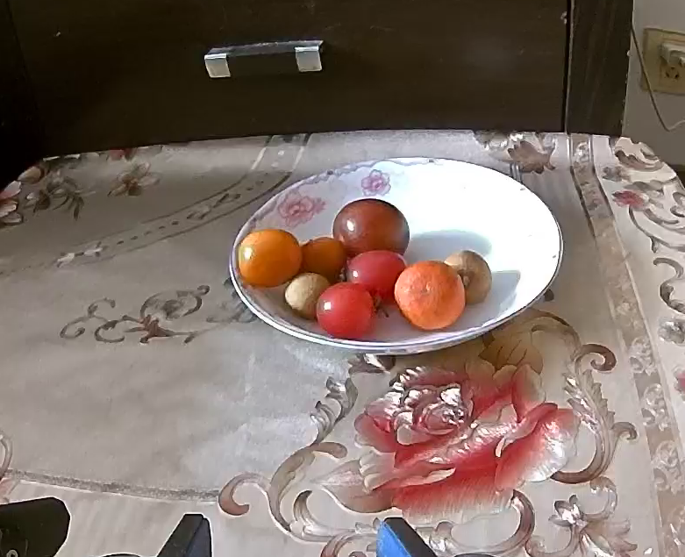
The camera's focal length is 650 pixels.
Locate the dark plum and estimate the distance from the camera (inches). Answer 'N/A' if you can't see it.
=> (370, 226), 14.1 inches
Point to a dark wooden nightstand, then give the depth in inches. Answer 'N/A' if you can't see it.
=> (292, 17), 18.5 inches
Estimate how far from the lens the drawer handle is. (Unit: inches)
Answer 'N/A' if you can't see it.
=> 18.7 inches
How far away from the viewer does the surface at (324, 43) sit, in inches?
=> 18.8 inches
Where in the image do you see the white flowered bowl, and how far from the camera (in inches)? Answer 'N/A' if you can't see it.
=> (512, 219), 15.0 inches
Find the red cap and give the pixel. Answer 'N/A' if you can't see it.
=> N/A
